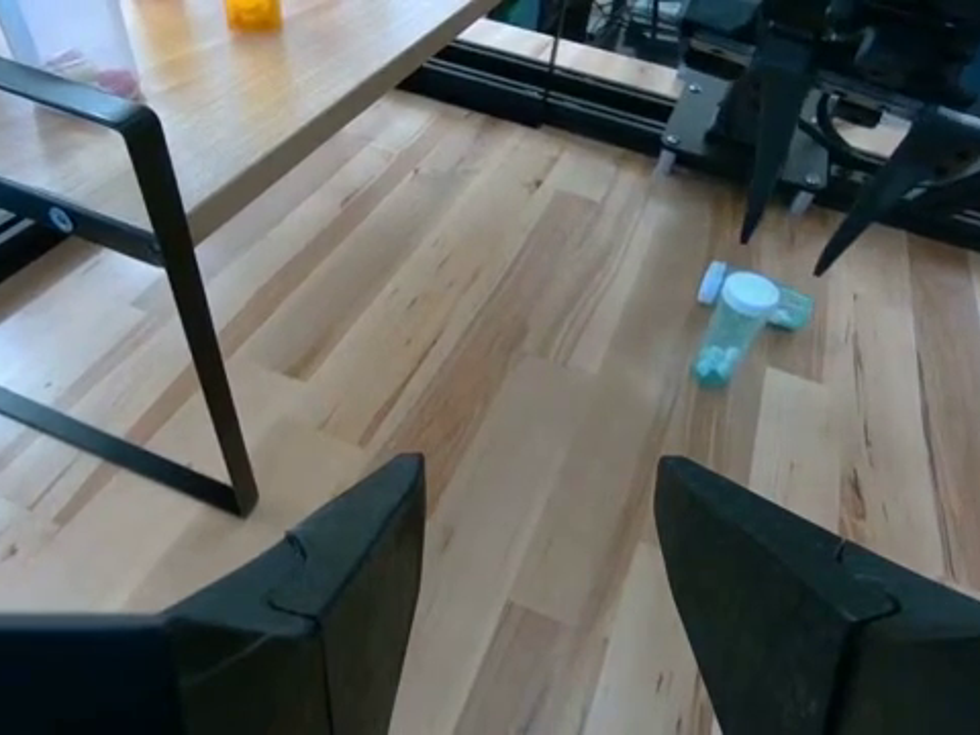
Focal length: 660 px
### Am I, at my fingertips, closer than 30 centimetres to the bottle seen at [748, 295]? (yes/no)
Yes.

